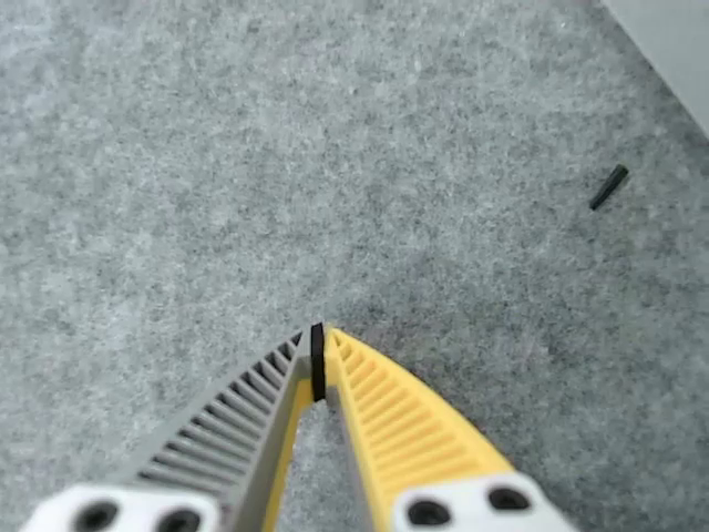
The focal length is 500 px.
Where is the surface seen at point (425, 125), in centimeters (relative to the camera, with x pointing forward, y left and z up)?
(13.4, -2.2, 3.5)

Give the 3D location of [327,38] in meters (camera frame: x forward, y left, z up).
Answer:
(0.138, 0.004, 0.060)

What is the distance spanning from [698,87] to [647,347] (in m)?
0.064

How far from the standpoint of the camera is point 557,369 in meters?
0.126

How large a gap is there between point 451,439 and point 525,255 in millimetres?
58

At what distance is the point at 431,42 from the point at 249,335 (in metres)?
0.092

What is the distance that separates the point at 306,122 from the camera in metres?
0.137

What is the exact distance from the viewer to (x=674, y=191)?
4.94 inches

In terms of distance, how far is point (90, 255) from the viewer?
142 mm

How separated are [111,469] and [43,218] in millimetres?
72

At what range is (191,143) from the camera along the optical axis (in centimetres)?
14.1

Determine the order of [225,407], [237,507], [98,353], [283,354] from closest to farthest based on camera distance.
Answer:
[237,507] → [225,407] → [283,354] → [98,353]

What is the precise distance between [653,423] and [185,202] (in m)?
0.132

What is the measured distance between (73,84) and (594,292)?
15.3cm

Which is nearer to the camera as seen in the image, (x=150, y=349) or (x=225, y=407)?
(x=225, y=407)

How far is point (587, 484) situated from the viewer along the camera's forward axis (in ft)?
0.405

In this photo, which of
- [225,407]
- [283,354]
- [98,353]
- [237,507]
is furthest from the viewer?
[98,353]

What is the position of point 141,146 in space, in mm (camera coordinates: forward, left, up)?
(142, 57, 32)

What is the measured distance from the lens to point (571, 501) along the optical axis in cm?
12.3

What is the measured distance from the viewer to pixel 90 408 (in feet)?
0.456

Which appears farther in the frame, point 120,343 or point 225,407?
point 120,343

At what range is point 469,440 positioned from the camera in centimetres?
8.9

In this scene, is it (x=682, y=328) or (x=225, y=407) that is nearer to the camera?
(x=225, y=407)
